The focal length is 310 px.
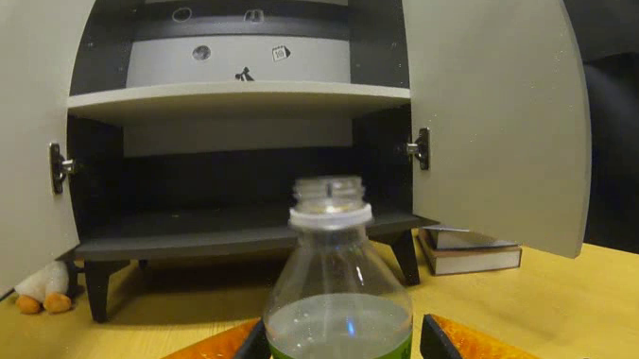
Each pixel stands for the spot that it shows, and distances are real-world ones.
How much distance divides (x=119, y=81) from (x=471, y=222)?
0.63 meters

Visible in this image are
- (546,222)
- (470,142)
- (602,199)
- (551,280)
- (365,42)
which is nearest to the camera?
(546,222)

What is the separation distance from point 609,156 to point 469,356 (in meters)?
1.16

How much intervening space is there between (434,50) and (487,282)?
16.56 inches

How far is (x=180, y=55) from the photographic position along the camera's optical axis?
54.2cm

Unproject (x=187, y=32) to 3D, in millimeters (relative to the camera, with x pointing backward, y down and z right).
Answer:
(-538, -355, -290)

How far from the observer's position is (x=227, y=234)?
386 millimetres

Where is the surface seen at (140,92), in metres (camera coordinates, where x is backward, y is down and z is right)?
(-0.295, -0.115, -0.209)

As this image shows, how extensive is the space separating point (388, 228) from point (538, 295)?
0.29 metres

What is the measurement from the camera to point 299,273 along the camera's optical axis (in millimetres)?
120

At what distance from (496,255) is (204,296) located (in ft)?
1.72

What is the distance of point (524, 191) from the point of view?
24.1 centimetres

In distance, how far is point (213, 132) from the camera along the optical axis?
1.877 ft

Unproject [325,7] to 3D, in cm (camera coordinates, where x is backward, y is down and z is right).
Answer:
(-62.6, -47.0, 0.1)

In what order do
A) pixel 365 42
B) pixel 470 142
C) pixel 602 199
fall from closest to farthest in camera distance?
pixel 470 142 < pixel 365 42 < pixel 602 199

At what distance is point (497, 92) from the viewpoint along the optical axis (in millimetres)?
259

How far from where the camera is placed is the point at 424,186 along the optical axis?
394mm

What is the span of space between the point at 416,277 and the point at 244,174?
1.281ft

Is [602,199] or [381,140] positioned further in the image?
[602,199]

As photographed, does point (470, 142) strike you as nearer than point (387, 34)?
Yes

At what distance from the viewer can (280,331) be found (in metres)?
0.11

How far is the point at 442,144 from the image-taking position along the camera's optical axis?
35.3 centimetres

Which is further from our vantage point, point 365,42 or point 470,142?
point 365,42
